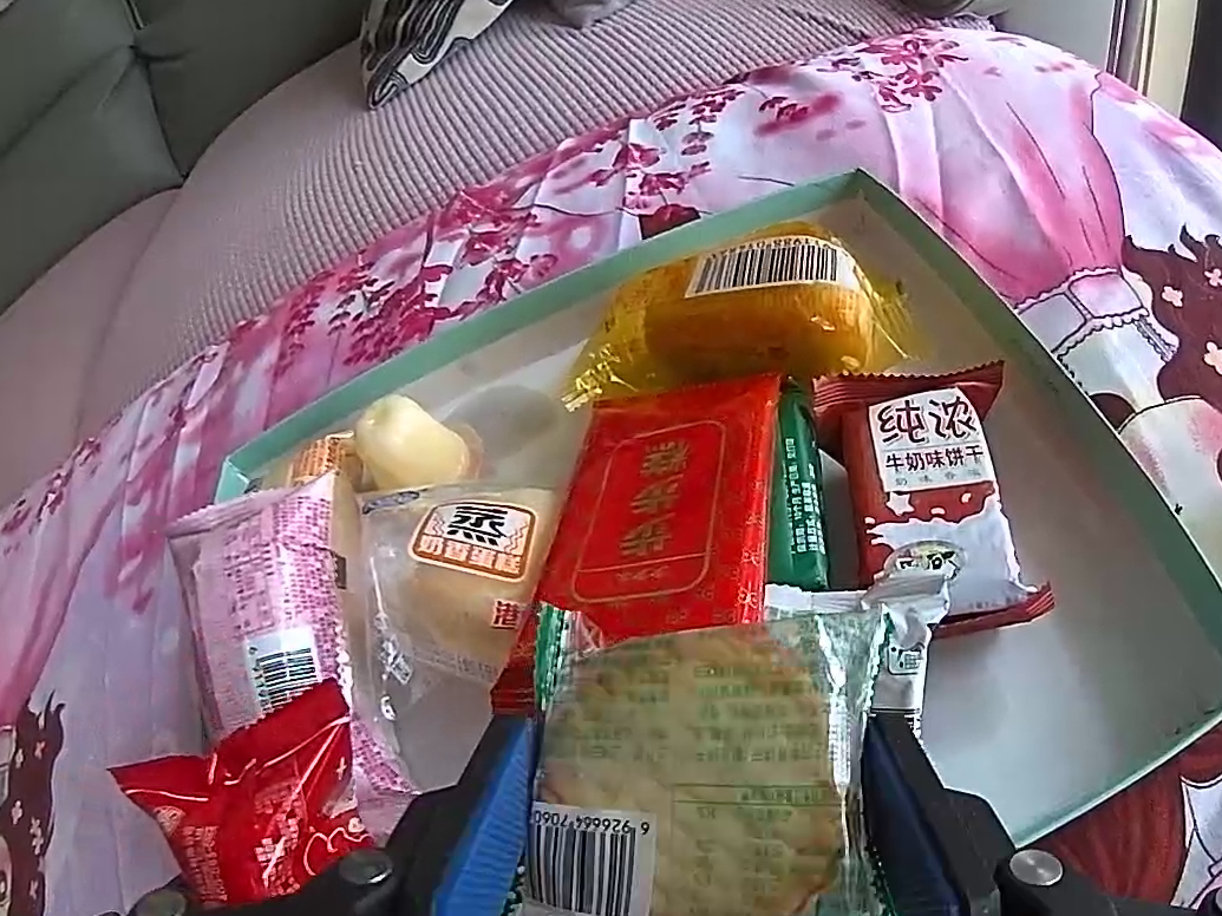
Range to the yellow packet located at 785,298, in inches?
7.9 inches
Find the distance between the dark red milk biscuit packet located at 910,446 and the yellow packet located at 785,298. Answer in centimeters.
5.6 centimeters
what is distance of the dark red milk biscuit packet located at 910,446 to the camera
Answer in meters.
0.192 meters
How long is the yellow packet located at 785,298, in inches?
3.7 inches
